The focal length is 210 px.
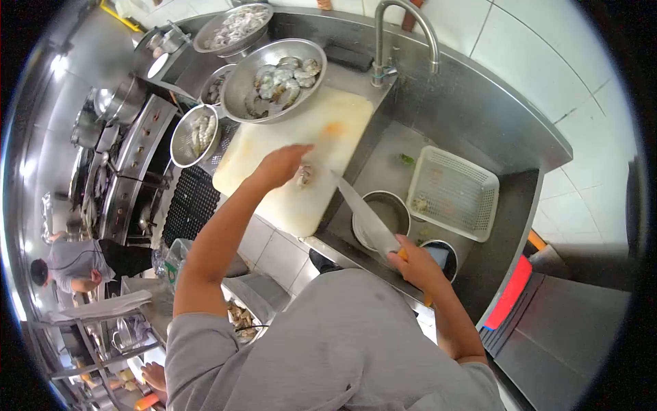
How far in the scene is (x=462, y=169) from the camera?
0.670m

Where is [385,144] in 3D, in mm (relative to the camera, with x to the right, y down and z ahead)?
(249, -248, 773)

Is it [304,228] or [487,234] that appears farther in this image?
[487,234]

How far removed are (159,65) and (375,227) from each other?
55.91 inches

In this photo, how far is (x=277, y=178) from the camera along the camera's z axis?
15.62 inches

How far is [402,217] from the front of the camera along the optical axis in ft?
2.277

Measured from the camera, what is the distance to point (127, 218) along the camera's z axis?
1.262m

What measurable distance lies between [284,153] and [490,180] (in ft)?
2.424

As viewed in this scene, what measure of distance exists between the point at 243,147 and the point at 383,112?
542 millimetres

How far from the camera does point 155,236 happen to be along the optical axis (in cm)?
164.6

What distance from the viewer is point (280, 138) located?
0.508m

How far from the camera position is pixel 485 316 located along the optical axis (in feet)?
1.231

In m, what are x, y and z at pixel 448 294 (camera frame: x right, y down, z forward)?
(0.240, 0.163, 0.323)

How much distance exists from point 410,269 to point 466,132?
0.584 metres

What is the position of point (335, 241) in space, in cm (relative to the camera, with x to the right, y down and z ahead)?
(4.7, 11.3, 72.3)

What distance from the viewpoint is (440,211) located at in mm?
706

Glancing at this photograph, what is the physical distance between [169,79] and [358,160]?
109.2cm

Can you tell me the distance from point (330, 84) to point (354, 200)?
347mm

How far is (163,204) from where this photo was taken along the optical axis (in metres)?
1.685
